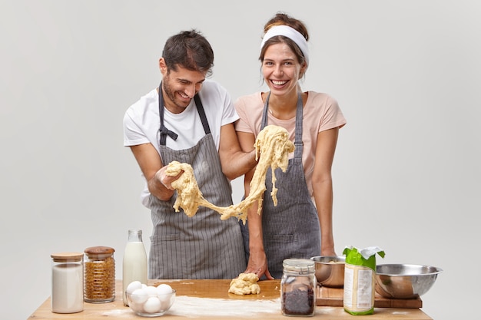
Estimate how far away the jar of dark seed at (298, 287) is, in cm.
321.9
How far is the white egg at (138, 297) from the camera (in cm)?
319.8
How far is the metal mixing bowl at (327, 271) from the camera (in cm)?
354.5
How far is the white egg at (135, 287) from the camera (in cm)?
325.2
